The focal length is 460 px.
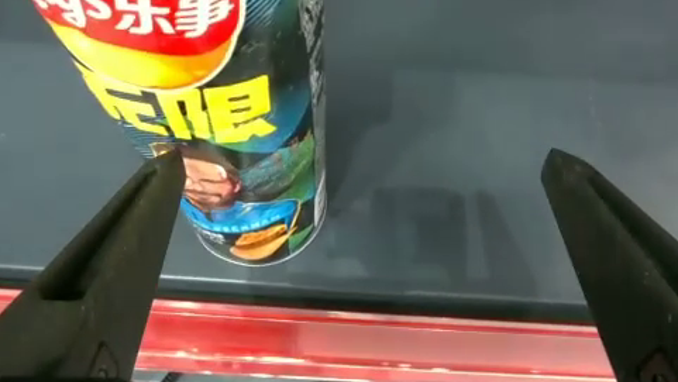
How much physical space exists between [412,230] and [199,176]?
0.426ft

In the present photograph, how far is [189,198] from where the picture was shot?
156 millimetres

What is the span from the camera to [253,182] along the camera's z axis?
0.144 m

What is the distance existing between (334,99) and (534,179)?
120 mm

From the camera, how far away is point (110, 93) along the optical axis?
0.099 meters

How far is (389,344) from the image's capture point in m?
0.227

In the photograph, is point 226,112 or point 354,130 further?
point 354,130

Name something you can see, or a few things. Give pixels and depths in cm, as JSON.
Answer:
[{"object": "green can", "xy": [236, 97], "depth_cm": 10.4}]

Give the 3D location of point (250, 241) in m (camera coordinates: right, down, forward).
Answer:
(-0.036, 0.021, 0.188)

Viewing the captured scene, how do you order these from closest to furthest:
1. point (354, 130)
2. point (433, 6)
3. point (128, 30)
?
point (128, 30) < point (354, 130) < point (433, 6)

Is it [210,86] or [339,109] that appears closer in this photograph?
[210,86]

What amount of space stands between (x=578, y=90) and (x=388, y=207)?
0.480 ft

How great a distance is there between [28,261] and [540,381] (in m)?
0.254

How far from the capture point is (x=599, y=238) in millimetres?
100

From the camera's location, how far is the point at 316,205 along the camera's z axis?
0.657 feet

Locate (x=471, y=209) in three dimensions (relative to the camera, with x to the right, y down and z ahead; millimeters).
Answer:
(69, 10, 245)

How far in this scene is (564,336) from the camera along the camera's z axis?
0.721 ft

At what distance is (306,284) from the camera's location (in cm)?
22.1
